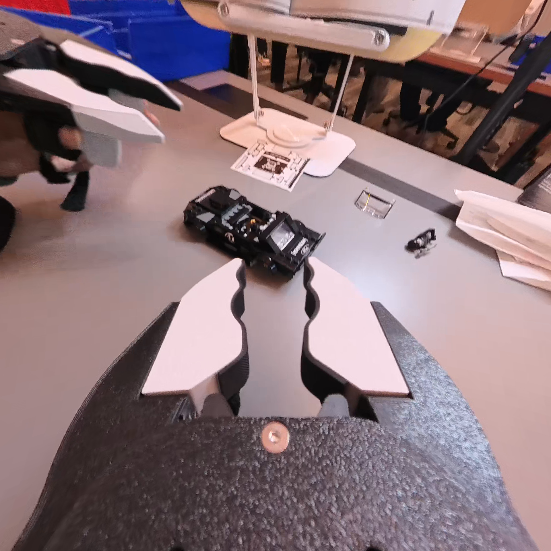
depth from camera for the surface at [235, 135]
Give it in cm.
42.5 centimetres.
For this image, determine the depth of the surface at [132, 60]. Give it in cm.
47.0 centimetres.
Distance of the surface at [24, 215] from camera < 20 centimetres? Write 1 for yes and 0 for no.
0
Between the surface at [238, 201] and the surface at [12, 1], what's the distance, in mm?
732 millimetres.
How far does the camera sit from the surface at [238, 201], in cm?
28.0 centimetres.
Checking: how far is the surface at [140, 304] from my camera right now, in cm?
22.2 centimetres.
